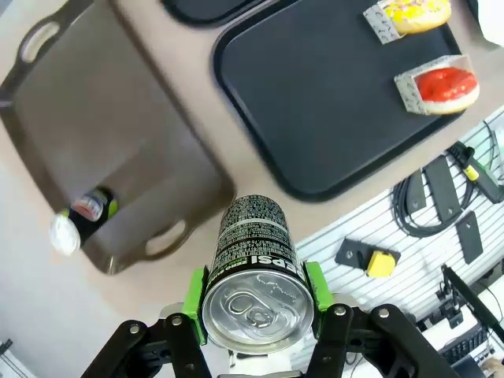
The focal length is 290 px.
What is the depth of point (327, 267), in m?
0.606
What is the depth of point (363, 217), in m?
0.569
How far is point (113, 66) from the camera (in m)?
0.338
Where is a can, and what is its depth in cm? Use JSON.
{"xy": [256, 272], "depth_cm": 11.1}
